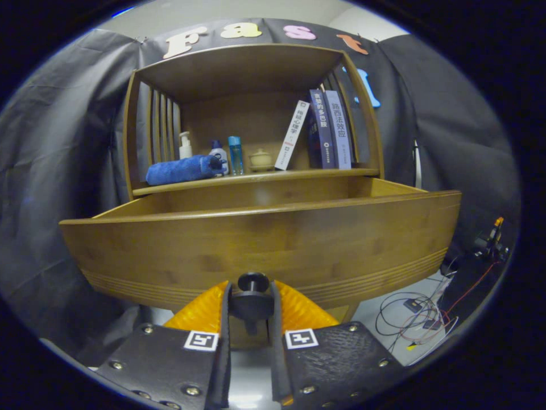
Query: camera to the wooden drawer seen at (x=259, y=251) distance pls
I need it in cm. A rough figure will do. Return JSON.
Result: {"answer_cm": 15}
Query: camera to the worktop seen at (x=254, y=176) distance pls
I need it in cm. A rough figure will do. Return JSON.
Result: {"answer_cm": 33}
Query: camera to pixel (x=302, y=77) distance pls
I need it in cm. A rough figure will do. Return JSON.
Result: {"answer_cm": 48}
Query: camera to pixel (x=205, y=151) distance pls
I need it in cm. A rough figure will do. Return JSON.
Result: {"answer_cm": 64}
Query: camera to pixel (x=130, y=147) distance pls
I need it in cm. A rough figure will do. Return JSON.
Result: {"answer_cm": 30}
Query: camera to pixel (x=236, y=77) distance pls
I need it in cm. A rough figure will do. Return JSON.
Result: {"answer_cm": 45}
